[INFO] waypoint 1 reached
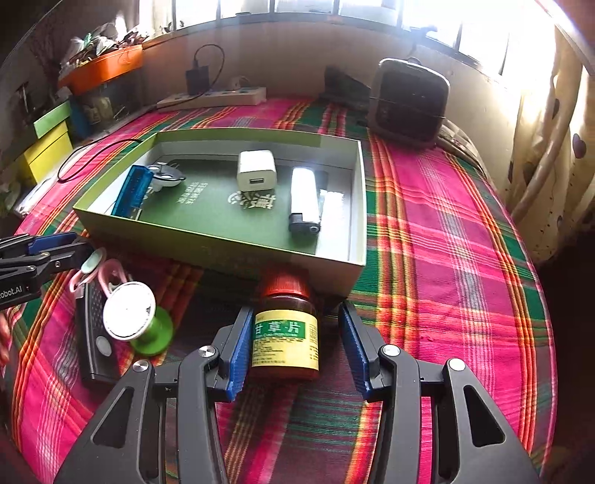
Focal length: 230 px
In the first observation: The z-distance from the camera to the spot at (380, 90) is 9.9 inches.
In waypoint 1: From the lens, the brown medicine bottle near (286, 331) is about 3.7 inches away.
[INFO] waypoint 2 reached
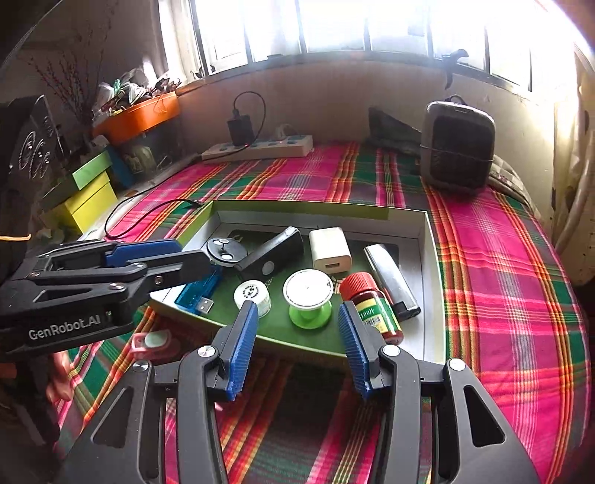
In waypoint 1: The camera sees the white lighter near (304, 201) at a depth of 6.7 inches.
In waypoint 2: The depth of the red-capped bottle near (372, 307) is 5.4 inches.
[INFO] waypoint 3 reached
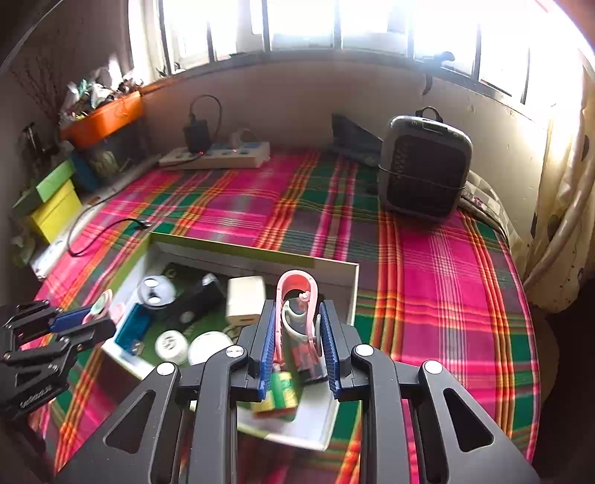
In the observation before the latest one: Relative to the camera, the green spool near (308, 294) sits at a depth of 5.9 inches.
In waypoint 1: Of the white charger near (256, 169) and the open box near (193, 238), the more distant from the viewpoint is the white charger.
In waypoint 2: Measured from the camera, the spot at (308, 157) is 16.4 inches away.
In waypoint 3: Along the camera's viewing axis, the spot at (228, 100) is 16.3 inches out.
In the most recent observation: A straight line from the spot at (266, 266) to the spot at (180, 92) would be 20.4 inches long.
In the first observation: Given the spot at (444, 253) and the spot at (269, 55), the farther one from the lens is the spot at (269, 55).
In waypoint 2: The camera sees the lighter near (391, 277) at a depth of 6.9 inches.
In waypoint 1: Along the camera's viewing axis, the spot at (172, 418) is 3.3 inches out.
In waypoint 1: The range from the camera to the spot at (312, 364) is 3.5 inches.
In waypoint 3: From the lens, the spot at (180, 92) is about 16.2 inches away.
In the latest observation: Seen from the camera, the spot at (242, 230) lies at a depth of 11.1 inches.
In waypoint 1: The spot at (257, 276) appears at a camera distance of 5.4 inches.
